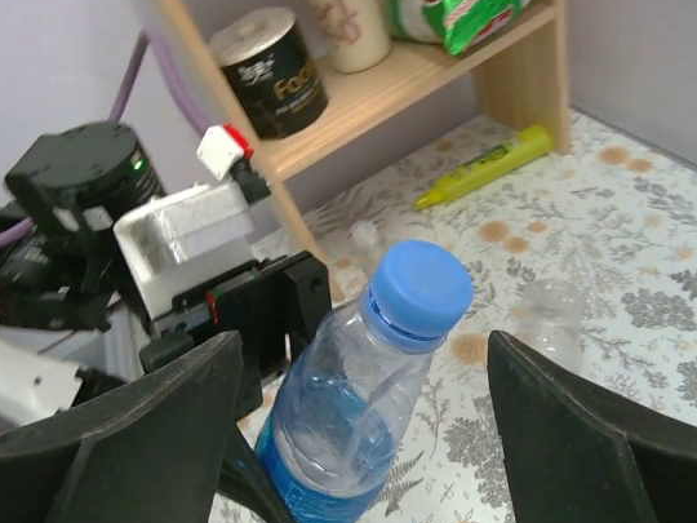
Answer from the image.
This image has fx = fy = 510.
the spot at pixel (329, 98) range from camera (centimetres): 59.8
the blue cap near (417, 288) range from camera (centimetres): 15.6
the bottle near (329, 440) range from camera (centimetres): 19.9
the spot at pixel (75, 301) range from camera (centimetres): 31.2
the spot at pixel (484, 461) range from camera (centimetres): 46.9
the spot at pixel (513, 375) range from camera (centimetres): 11.9
